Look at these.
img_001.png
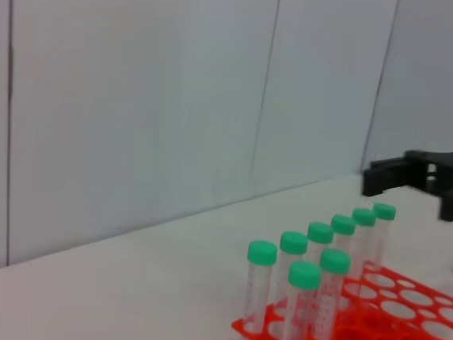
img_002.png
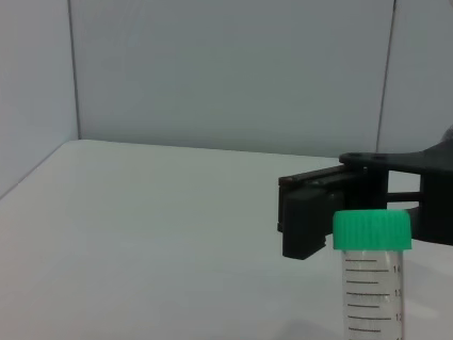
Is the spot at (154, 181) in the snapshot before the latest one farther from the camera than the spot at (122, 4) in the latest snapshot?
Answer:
No.
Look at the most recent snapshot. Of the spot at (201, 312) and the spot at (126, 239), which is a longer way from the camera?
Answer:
The spot at (126, 239).
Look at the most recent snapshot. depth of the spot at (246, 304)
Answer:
Roughly 510 millimetres.
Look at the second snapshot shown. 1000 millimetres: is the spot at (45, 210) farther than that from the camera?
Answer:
No.
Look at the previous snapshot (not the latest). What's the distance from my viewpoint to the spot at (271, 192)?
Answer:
Roughly 839 millimetres.
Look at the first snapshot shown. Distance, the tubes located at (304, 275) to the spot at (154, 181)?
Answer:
Roughly 357 millimetres.
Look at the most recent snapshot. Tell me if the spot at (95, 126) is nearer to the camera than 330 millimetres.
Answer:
No.
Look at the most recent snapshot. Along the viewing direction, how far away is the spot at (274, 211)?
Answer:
Roughly 661 millimetres.
